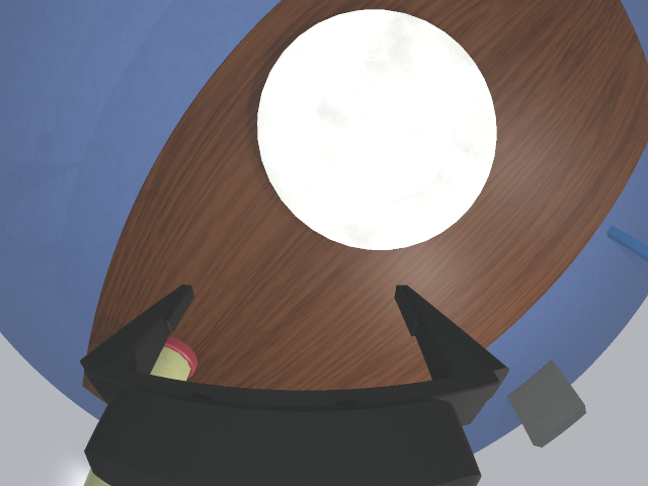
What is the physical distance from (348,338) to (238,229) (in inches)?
8.51

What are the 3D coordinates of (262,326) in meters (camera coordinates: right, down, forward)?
(-0.085, 0.116, 0.357)

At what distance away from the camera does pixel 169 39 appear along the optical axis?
83.2 centimetres

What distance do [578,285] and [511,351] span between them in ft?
2.666

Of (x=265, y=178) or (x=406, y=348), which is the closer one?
(x=265, y=178)

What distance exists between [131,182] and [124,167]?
8.9 cm

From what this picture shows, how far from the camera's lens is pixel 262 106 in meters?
0.232

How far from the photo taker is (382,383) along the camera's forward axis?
1.390 ft

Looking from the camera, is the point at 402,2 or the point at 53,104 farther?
the point at 53,104

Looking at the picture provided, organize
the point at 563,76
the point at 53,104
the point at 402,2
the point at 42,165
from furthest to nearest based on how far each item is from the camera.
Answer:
the point at 42,165 > the point at 53,104 > the point at 563,76 > the point at 402,2

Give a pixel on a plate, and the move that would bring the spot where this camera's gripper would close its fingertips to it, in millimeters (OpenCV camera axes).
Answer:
(377, 130), offset (68, -136, 138)

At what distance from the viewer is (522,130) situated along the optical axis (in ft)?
0.837

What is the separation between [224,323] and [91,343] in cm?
34.7

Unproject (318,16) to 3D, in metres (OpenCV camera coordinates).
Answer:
(-0.006, -0.227, 0.206)

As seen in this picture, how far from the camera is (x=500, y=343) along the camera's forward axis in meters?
1.679

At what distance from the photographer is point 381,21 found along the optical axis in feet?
0.653

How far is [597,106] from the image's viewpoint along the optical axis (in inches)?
9.03

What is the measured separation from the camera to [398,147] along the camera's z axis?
262mm
